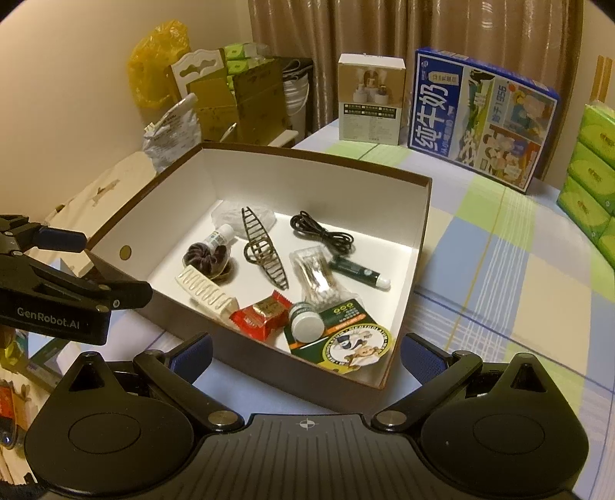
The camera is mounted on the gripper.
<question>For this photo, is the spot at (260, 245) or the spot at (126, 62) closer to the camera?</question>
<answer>The spot at (260, 245)</answer>
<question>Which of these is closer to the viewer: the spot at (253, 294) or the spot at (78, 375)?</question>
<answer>The spot at (78, 375)</answer>
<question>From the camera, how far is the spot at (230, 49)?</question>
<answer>~109.6 centimeters</answer>
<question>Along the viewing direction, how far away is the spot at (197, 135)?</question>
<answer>~103.4 centimeters</answer>
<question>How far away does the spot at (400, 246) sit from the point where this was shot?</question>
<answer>~39.0 centimeters</answer>
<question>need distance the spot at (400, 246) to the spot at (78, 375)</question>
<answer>~38.9 centimeters</answer>
